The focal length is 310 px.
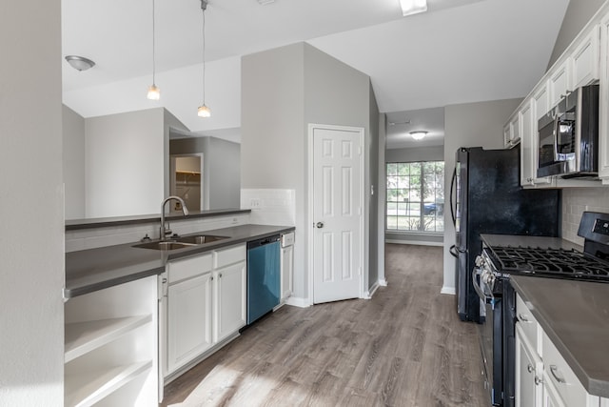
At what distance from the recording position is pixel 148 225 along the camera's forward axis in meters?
2.54

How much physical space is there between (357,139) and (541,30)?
202 centimetres

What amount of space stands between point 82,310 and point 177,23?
289 cm

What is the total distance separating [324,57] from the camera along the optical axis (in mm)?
3627

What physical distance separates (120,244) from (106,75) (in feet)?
11.7

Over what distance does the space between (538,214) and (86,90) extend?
6.50m

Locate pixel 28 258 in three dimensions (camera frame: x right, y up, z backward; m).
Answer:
(-1.02, -0.20, -1.16)

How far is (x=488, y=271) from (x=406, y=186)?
6685 millimetres

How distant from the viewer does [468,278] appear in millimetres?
3135

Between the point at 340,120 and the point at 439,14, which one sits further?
the point at 340,120

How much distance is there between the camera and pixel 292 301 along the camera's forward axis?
362 cm

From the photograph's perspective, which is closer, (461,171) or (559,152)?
(559,152)

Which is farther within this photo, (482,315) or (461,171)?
(461,171)

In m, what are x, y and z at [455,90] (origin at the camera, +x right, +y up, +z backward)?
(1.85, 1.39, -3.85)

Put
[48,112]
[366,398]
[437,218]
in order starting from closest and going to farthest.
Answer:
[48,112] → [366,398] → [437,218]

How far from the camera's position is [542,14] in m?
2.89

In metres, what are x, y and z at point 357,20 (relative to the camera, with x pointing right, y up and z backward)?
(0.54, 1.87, -3.21)

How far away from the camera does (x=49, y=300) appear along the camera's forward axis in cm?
123

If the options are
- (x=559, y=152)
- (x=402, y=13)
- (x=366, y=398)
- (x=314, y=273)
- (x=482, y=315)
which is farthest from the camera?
(x=314, y=273)

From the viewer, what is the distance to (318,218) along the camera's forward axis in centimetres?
365

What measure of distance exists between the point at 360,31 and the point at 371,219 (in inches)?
87.6

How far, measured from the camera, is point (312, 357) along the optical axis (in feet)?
8.04

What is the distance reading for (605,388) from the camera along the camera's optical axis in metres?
0.67
